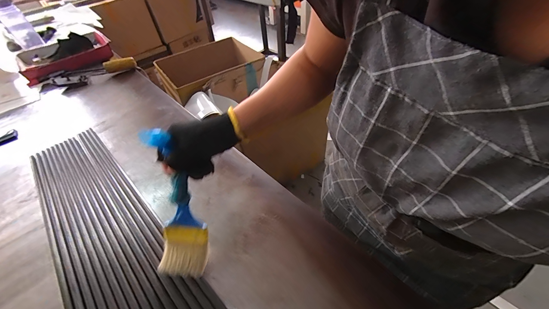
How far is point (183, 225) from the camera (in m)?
0.336
